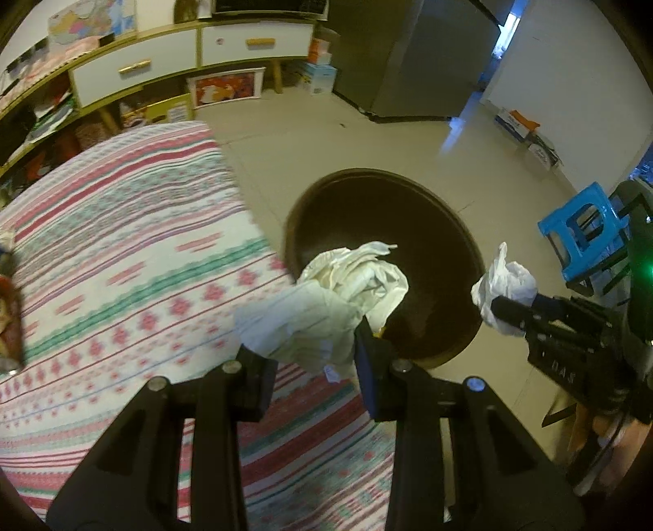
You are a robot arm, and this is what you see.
- What's the camera-distance offset of pixel (511, 134) beyond pixel (424, 395)? In cm, please. A rough figure will do. Answer in JSON.
- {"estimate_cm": 172}
- Please tell me the depth of pixel (179, 104) as seen from the camera. In cm, please. A rough figure will do. Answer in JSON.
- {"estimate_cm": 68}
- Estimate how far pixel (408, 119) lies from pixel (179, 104) in the physical scene. In cm, please. A rough figure will do. Answer in JSON.
- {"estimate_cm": 108}
- How far back from the lens is pixel (238, 144)? In cm, please. A rough figure will do. Answer in JSON.
- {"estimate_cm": 74}
